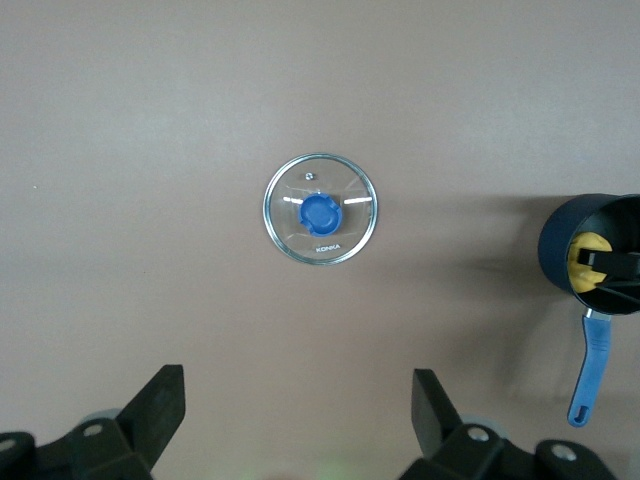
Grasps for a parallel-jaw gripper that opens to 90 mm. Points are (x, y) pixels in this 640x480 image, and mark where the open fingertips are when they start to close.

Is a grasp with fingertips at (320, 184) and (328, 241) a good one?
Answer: Yes

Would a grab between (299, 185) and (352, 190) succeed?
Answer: No

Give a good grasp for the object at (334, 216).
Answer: [[293, 211], [347, 215]]

